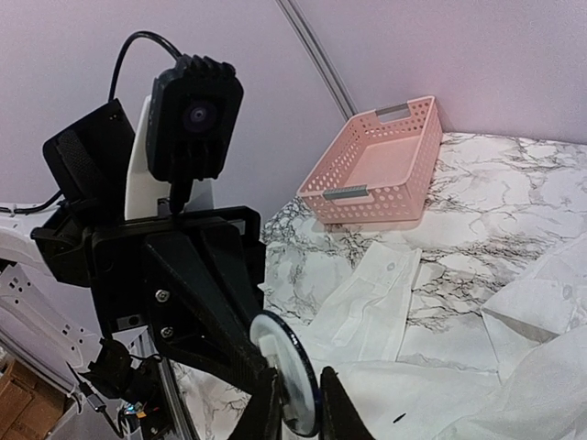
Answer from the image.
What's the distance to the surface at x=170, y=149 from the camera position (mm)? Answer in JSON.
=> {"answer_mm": 121}
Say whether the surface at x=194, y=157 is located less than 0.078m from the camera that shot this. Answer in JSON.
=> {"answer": false}
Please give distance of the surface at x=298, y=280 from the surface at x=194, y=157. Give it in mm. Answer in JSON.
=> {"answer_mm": 398}
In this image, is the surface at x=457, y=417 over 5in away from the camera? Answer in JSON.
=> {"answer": true}
